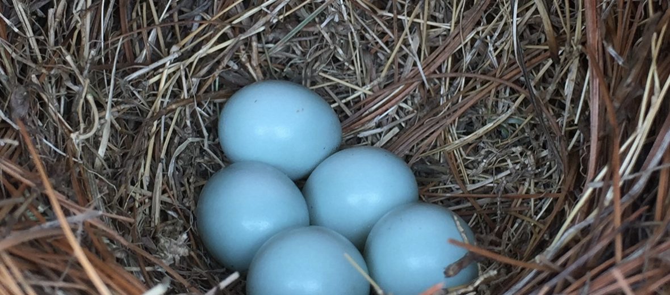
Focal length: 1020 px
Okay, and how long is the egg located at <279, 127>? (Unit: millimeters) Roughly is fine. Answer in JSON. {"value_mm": 20}
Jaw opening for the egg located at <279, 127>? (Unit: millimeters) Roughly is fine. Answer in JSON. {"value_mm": 14}
